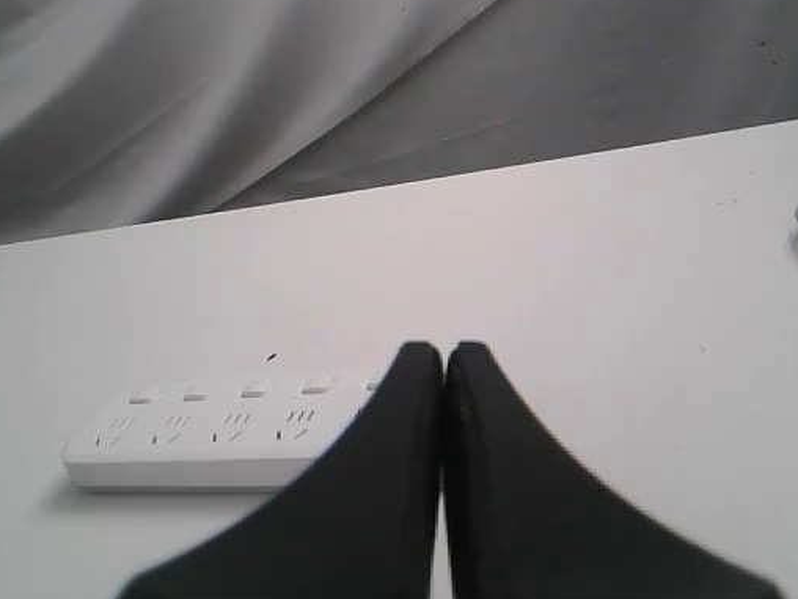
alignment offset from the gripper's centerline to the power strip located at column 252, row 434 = Left 9.7 cm and down 18.3 cm
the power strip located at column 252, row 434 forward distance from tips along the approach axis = 25.6 cm
